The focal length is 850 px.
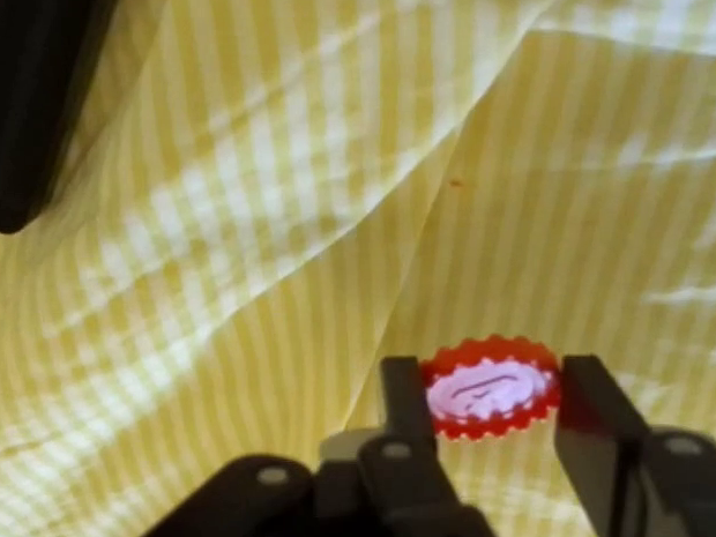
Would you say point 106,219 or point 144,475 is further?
point 144,475

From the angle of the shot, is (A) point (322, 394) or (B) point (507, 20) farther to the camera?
(A) point (322, 394)

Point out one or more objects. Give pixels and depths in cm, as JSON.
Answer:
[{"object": "red token", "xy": [489, 424], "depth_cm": 16.7}]

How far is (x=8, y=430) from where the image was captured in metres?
0.248

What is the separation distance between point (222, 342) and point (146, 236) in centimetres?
6.4

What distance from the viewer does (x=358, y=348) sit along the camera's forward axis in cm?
24.2

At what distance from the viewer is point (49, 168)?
220 millimetres

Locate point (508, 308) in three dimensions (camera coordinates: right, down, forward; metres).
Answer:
(0.041, 0.011, 0.230)

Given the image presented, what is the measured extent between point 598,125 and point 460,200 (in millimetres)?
38

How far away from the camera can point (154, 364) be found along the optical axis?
0.233 m

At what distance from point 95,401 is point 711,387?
0.569ft

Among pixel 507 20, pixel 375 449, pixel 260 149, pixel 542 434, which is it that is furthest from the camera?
pixel 542 434

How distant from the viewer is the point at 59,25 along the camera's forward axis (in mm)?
188

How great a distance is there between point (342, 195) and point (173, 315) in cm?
5.7

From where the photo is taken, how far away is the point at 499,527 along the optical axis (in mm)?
275

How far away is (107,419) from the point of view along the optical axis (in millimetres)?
257

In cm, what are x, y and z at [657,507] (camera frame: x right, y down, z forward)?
(4.0, 3.2, 11.4)

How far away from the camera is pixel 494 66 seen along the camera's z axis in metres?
0.165
